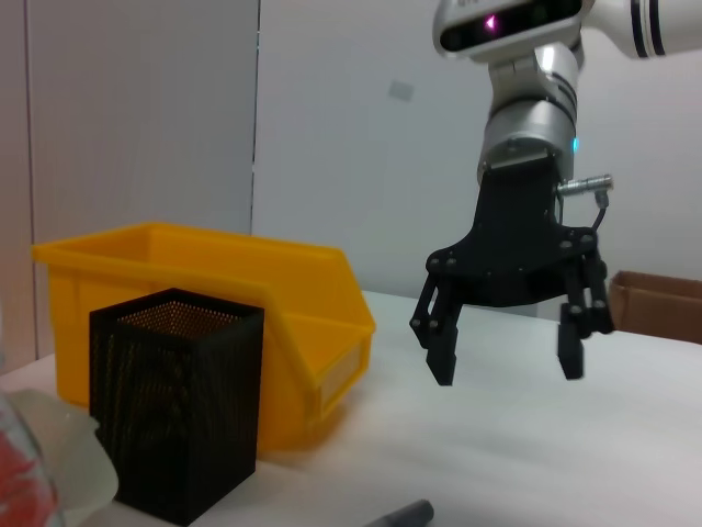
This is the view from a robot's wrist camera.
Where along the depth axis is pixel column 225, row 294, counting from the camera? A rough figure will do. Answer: 17 inches
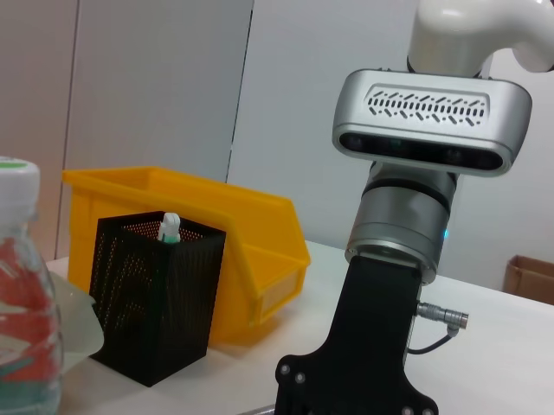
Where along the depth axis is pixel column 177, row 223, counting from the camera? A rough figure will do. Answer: 15 inches
